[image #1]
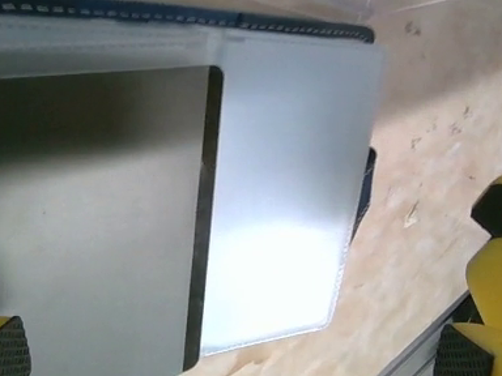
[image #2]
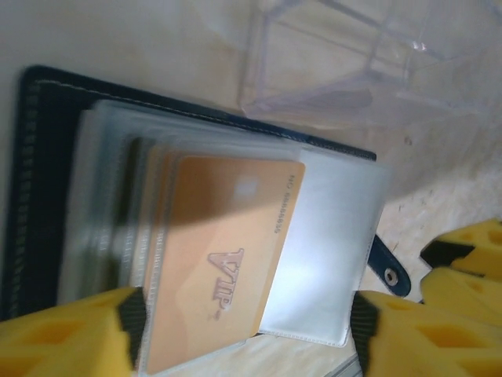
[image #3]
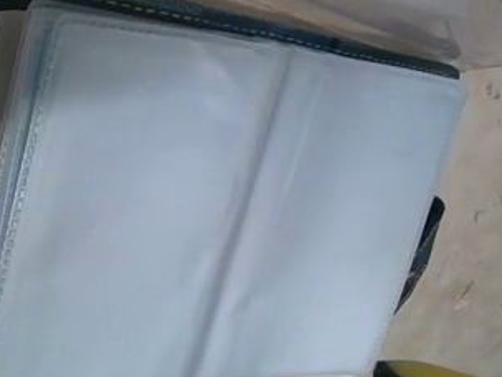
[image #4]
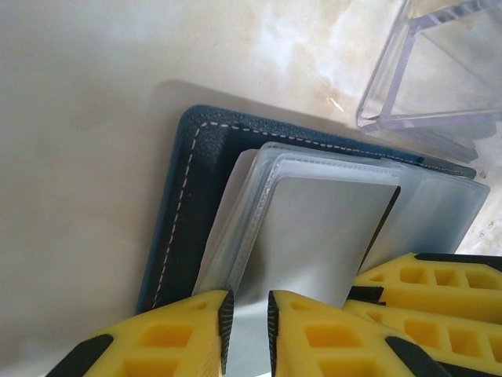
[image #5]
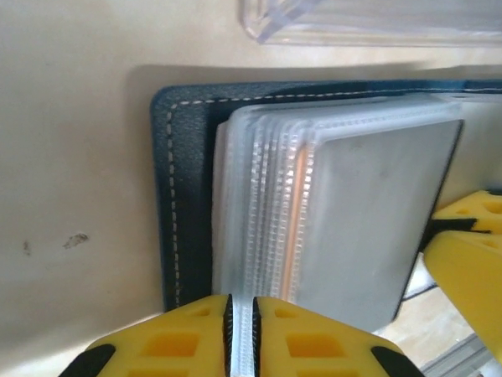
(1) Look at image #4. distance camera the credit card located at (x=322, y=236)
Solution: Roughly 10.1 centimetres.
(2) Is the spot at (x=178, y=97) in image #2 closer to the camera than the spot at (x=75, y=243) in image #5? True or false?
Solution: False.
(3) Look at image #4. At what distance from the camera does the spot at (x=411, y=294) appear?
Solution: Roughly 11.9 centimetres.
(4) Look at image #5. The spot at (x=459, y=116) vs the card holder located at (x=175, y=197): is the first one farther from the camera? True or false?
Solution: True.
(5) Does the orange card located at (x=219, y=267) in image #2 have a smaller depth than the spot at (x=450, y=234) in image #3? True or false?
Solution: True.
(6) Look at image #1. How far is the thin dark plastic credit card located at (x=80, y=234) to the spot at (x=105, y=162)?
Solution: Roughly 1.6 centimetres.
